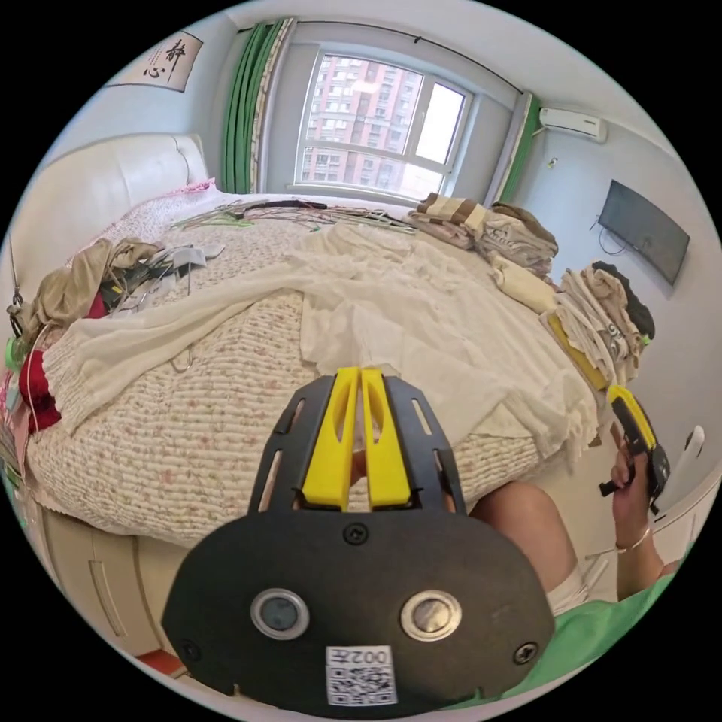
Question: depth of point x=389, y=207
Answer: 117.4 centimetres

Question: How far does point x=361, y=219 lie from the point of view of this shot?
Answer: 77.3 centimetres

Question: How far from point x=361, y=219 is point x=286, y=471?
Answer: 97.1 centimetres

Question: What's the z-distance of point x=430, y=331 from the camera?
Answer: 31.6 centimetres

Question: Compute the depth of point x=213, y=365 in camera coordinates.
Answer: 20.1 centimetres

